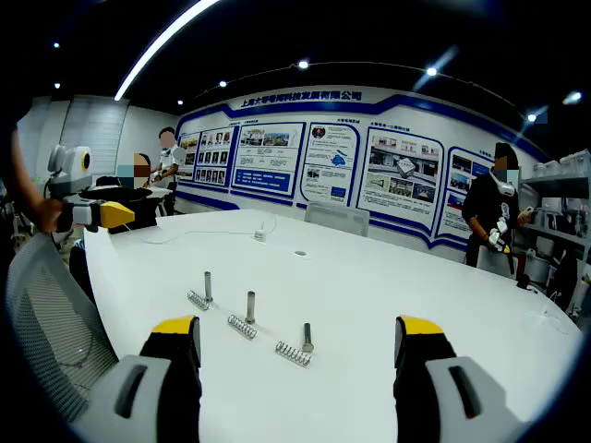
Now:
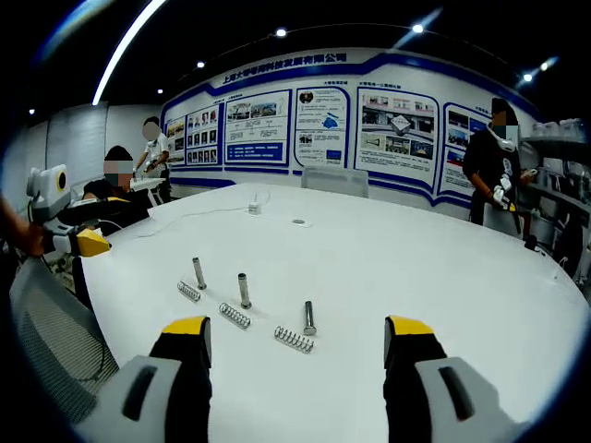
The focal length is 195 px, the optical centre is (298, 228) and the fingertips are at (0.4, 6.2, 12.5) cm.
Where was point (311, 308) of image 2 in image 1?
[309, 330]
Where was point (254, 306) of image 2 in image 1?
[257, 323]
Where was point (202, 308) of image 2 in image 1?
[210, 317]
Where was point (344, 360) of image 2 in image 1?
[338, 375]
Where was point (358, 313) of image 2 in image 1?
[352, 337]
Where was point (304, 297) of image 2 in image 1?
[303, 319]
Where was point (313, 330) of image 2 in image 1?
[311, 347]
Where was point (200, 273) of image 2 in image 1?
[209, 286]
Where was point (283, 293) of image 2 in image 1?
[284, 313]
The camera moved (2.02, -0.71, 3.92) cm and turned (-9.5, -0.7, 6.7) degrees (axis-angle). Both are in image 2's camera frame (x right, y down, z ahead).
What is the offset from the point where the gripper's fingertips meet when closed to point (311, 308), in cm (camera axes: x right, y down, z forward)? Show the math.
Same point in image 1: (309, 330)
Lens distortion: too large to triangulate
Depth ≈ 25.8 cm
Right of the camera ≈ 1.8 cm
Down from the camera ≈ 11.3 cm
From the fingertips = (right, down, depth) - fingertips = (1.8, 11.3, 25.8) - (0.4, 6.2, 12.5) = (1.4, 5.1, 13.3) cm
Between the fingers? no
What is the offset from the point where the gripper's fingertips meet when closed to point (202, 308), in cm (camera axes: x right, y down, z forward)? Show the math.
Same point in image 1: (210, 317)
Lens distortion: too large to triangulate
Depth ≈ 25.2 cm
Right of the camera ≈ -14.6 cm
Down from the camera ≈ 12.1 cm
From the fingertips = (right, down, depth) - fingertips = (-14.6, 12.1, 25.2) - (0.4, 6.2, 12.5) = (-15.0, 5.9, 12.7) cm
Between the fingers? no
